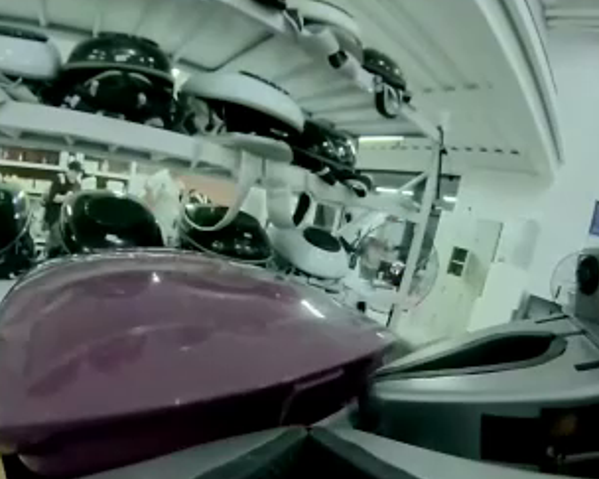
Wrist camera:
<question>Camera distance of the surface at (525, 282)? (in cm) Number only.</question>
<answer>325.5</answer>
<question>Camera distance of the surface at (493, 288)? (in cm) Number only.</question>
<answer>349.0</answer>
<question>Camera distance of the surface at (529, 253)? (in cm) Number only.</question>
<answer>337.7</answer>
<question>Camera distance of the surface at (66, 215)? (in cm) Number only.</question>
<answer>73.7</answer>
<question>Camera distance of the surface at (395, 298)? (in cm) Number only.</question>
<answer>142.8</answer>
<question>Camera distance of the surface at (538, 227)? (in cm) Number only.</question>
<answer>336.8</answer>
